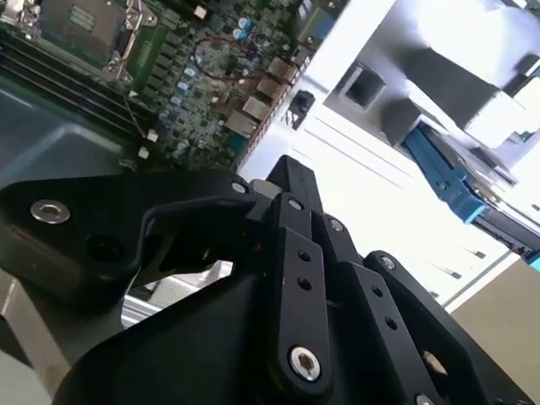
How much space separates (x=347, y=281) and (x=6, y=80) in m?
0.362

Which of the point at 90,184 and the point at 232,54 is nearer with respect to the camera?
the point at 90,184

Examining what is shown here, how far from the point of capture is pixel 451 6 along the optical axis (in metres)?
0.303

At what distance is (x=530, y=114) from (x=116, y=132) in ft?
1.248

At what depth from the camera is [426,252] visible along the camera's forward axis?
45.9cm

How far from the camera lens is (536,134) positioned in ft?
1.175

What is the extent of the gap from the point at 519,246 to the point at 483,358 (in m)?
0.205

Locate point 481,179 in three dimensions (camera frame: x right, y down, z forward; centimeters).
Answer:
(14.6, -1.6, 25.8)

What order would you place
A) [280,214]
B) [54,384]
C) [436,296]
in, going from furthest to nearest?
[436,296], [280,214], [54,384]

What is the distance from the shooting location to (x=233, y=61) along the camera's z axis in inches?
12.19

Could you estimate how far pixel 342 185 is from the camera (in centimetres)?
40.8

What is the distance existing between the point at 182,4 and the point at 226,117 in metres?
0.097

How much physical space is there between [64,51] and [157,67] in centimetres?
7.9

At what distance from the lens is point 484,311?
1.702 meters

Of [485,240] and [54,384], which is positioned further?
[485,240]

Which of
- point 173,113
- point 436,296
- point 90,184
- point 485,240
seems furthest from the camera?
point 436,296

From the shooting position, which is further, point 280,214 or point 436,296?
point 436,296

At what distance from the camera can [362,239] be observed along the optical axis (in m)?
0.449

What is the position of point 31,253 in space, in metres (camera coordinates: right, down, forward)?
(-0.041, 0.009, 0.066)

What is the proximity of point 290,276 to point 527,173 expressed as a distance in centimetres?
41.6

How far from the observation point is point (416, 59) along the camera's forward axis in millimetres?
328

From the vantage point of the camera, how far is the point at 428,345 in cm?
9.5

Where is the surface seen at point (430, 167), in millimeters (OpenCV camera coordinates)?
(121, -26, 282)
